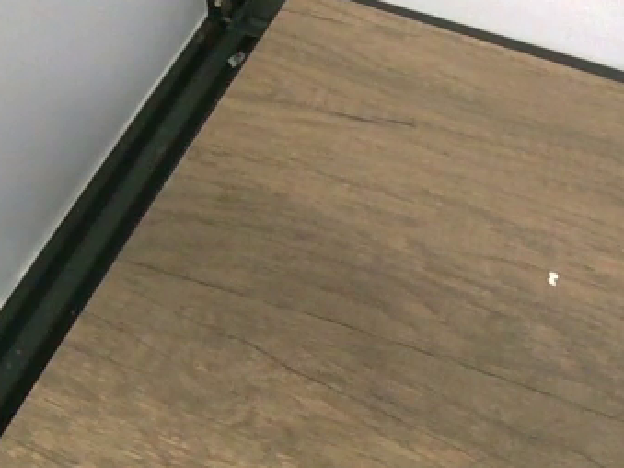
The point at (610,240) and the point at (569,104): which is further from the camera?
Answer:
The point at (569,104).
The point at (63,354) and the point at (24,312): which is further from the camera?
Answer:
The point at (24,312).
The point at (319,233) and the point at (131,81): which is further from the camera?
Answer:
The point at (131,81).
is the camera less than 25cm away from the point at (91,244)
Answer:
No.
